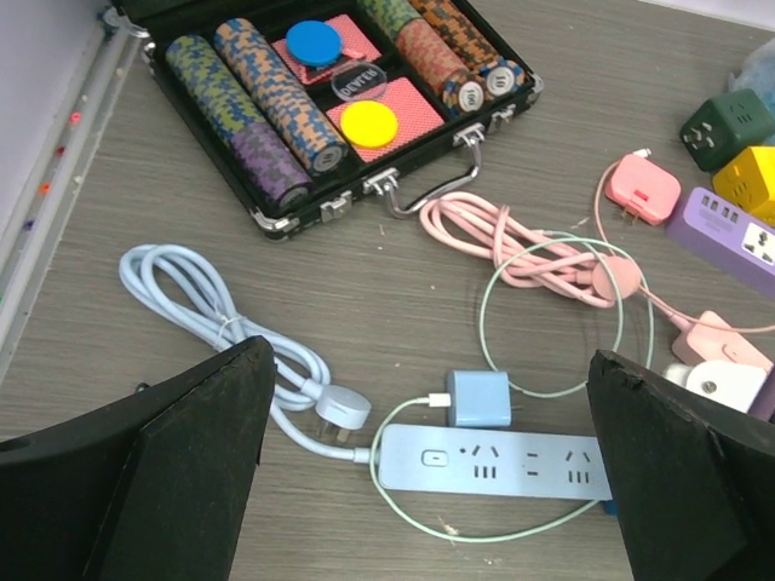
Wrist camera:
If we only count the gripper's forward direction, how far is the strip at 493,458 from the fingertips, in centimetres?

About 6.6 cm.

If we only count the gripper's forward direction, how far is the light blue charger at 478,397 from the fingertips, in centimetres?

About 10.6 cm.

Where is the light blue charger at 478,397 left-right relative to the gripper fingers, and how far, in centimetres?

3.0 cm to the right.

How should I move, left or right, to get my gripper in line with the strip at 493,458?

Right.

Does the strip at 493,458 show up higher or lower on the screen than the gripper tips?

Lower.

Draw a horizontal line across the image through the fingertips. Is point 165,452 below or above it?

Below.

